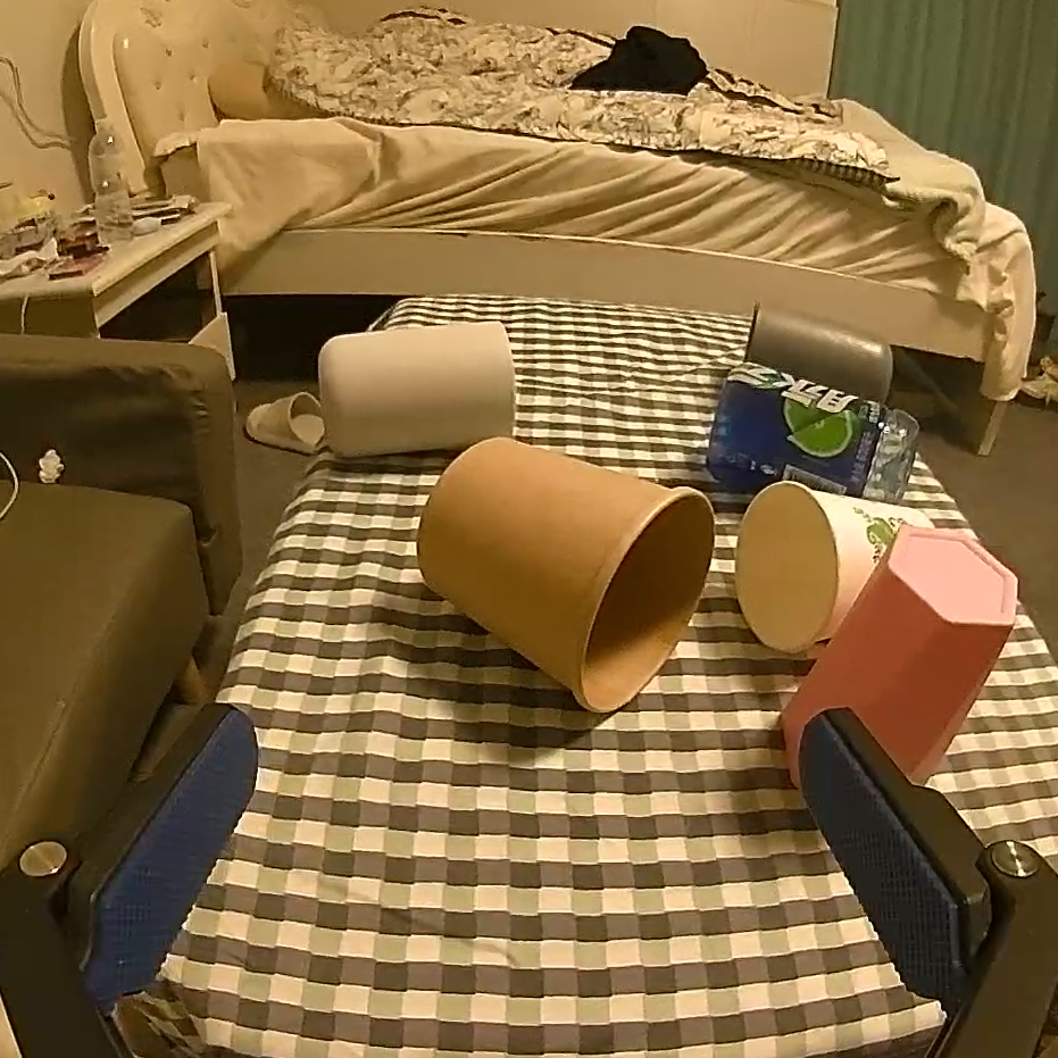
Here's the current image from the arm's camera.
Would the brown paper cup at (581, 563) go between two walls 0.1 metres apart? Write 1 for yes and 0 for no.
1

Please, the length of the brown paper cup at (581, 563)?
0.116 metres

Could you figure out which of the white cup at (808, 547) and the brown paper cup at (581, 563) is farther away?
The white cup

